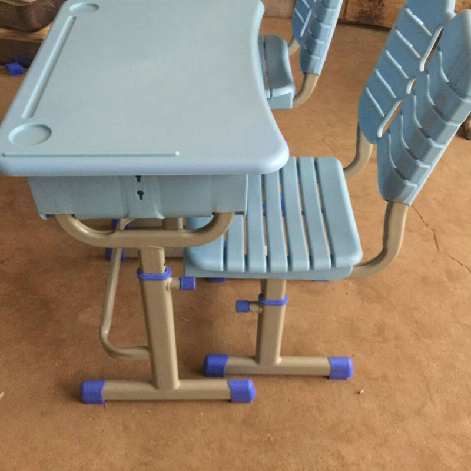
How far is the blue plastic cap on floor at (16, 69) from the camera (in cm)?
290.0
